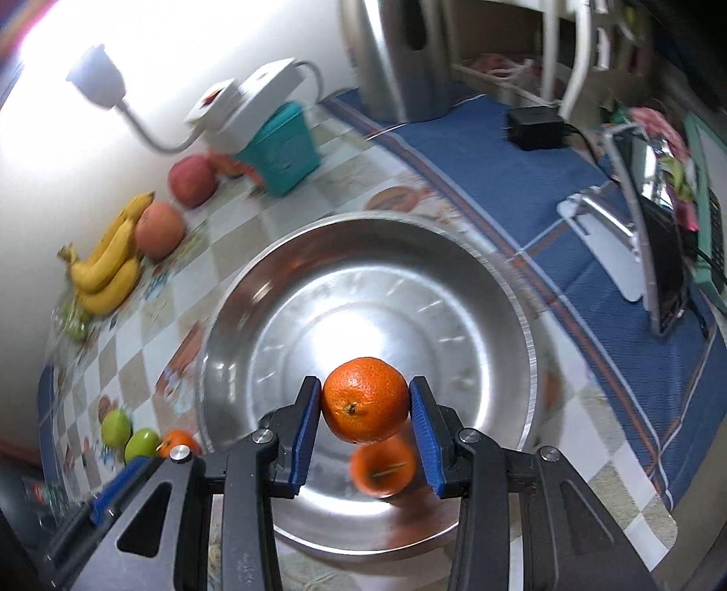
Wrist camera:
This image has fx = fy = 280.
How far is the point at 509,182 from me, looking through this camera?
Approximately 8.7 in

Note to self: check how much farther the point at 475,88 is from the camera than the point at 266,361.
Approximately 3.9 in

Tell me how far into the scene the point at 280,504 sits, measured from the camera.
Approximately 5.9 in

